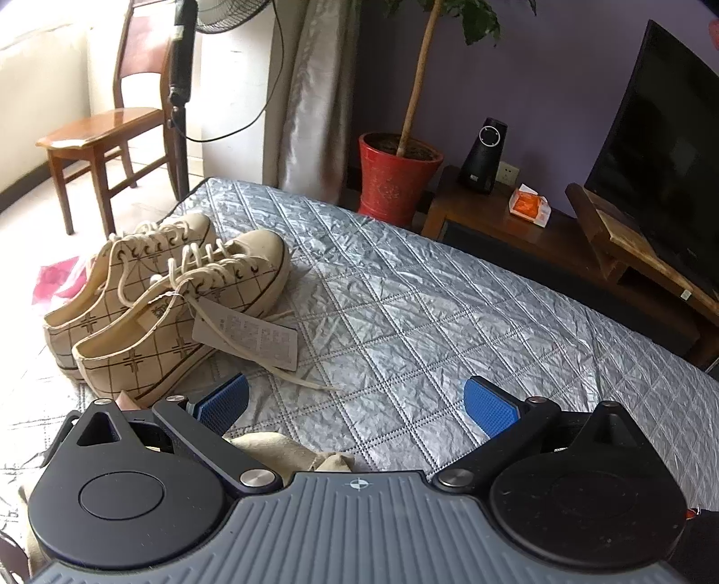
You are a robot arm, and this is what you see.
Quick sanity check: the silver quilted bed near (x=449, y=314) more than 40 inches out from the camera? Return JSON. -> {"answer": false}
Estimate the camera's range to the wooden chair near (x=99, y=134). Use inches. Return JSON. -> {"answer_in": 27.0}
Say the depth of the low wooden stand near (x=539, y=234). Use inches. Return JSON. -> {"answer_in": 36.3}
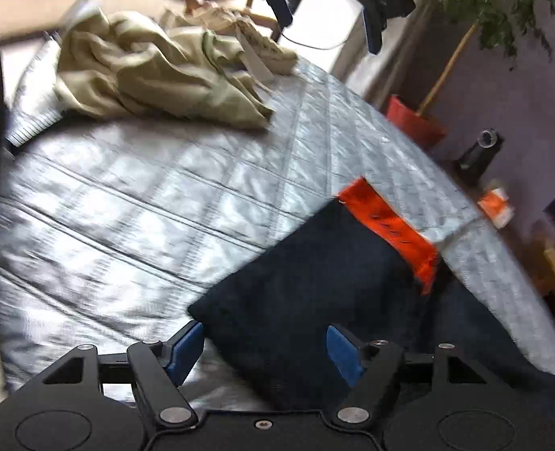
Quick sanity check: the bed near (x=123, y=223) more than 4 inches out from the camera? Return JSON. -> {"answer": true}
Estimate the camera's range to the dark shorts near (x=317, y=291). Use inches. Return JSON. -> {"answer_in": 8.3}
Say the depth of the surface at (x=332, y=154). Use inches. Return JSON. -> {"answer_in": 14.8}
